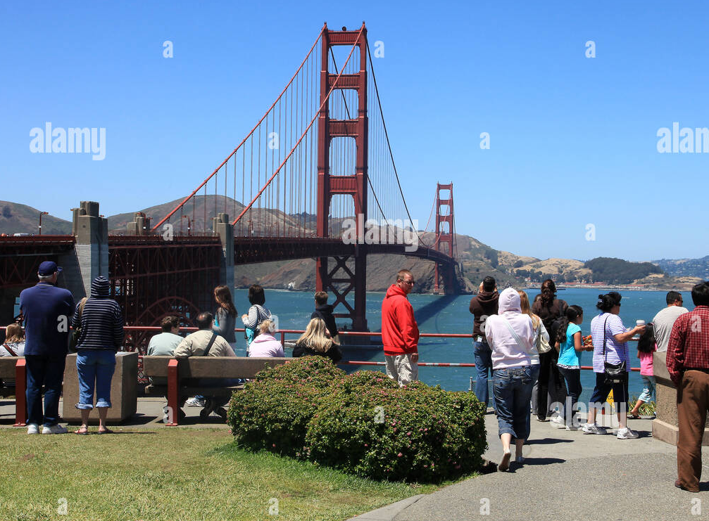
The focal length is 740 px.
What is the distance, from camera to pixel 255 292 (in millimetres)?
9798

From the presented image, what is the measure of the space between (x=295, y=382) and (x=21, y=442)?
2.71 m

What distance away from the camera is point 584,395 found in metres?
45.3

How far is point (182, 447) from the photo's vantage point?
24.1 ft

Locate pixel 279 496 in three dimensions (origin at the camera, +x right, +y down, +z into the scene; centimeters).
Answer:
(-57, 180, 566)

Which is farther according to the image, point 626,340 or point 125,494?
point 626,340

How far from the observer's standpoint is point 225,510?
5.15 metres

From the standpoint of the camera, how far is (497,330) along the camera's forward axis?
22.7ft

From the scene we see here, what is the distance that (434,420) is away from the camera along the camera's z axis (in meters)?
6.24

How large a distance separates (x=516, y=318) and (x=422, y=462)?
1674 millimetres

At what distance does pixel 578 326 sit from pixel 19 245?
20.6m

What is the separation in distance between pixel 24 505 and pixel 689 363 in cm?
510

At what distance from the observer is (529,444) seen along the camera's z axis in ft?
26.5

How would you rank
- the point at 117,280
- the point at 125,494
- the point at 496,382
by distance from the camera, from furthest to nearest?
the point at 117,280
the point at 496,382
the point at 125,494

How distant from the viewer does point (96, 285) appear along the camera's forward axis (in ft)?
25.7

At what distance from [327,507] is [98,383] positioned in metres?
3.68

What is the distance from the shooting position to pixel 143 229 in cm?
3939

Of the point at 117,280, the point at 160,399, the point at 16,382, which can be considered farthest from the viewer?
the point at 117,280

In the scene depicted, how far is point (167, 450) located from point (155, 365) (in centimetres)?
180

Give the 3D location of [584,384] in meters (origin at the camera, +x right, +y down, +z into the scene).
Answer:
(16.04, 8.68, 51.13)

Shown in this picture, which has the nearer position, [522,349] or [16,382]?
[522,349]

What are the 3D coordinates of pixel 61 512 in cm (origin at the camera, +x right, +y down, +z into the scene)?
(-193, 167, 496)

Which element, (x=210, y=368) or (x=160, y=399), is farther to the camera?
(x=160, y=399)
